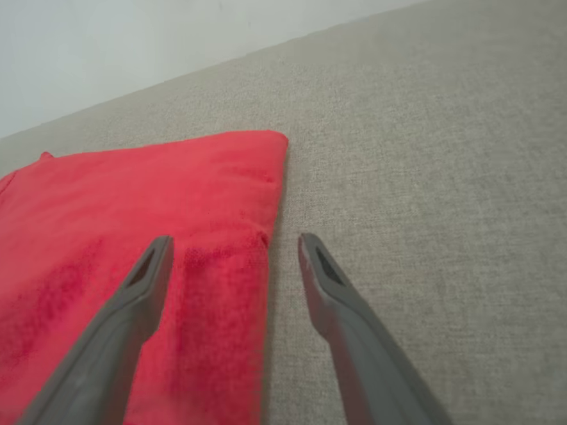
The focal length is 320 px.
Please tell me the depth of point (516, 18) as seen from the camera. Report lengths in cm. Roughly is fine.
23 cm
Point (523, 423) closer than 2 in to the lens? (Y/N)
N
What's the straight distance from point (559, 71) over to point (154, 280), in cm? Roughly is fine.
22 cm
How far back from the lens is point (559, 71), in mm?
179 mm
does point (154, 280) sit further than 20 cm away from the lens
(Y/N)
N
